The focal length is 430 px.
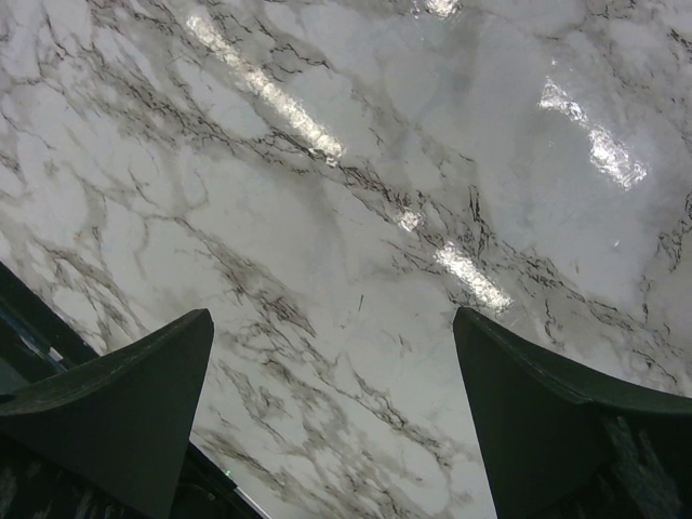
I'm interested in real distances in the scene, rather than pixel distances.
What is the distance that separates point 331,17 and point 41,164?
10.69 inches

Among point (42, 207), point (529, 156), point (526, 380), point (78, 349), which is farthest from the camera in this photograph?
point (78, 349)

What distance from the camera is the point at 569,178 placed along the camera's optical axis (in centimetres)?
21.9

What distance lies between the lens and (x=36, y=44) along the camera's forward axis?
299 mm

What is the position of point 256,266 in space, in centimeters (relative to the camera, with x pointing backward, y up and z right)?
(-30.8, -0.3, -6.7)

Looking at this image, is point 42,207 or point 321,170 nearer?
point 321,170

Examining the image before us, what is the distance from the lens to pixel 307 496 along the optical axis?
0.389 metres

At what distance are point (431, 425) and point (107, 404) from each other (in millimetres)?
266

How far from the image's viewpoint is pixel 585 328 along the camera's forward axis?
0.806 ft

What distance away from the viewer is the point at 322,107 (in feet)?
0.813

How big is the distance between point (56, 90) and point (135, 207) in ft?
0.325

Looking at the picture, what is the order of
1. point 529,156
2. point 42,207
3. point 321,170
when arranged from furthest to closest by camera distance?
1. point 42,207
2. point 321,170
3. point 529,156

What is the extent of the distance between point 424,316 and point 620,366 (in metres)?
0.117

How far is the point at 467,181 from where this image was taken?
0.776 feet

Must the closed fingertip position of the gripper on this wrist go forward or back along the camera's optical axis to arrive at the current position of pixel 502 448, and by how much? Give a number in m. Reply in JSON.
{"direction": "back", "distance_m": 0.044}

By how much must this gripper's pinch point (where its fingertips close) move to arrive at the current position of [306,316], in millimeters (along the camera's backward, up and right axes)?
(-161, -20, -25)

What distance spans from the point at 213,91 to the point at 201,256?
12.1cm

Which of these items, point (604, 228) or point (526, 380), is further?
point (604, 228)

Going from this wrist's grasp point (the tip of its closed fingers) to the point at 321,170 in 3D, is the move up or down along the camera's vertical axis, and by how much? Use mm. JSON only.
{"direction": "up", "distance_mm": 76}

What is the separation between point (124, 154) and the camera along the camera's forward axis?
12.16 inches

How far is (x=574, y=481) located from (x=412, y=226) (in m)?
0.196

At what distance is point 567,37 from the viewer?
0.197 meters

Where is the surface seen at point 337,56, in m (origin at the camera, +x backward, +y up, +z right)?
(-0.234, 0.114, -0.006)

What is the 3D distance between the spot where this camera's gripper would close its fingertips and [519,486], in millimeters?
77

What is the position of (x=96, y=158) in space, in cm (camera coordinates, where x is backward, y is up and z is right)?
(-32.0, 7.9, -19.2)

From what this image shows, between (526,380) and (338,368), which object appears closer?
(526,380)

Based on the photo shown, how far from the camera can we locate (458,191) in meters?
0.240
